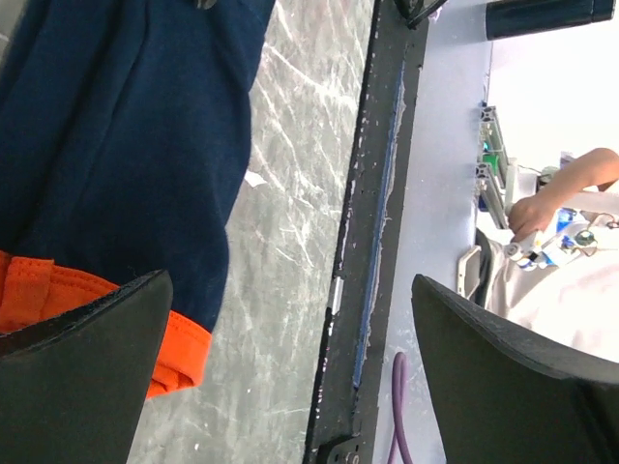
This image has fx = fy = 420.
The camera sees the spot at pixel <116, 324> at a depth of 10.6 cm.
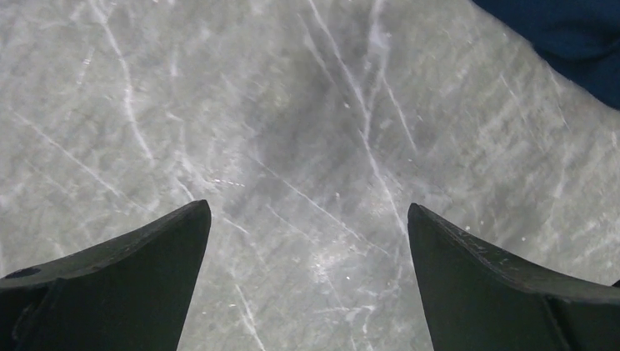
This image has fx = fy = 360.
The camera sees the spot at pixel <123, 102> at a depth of 23.8 cm.
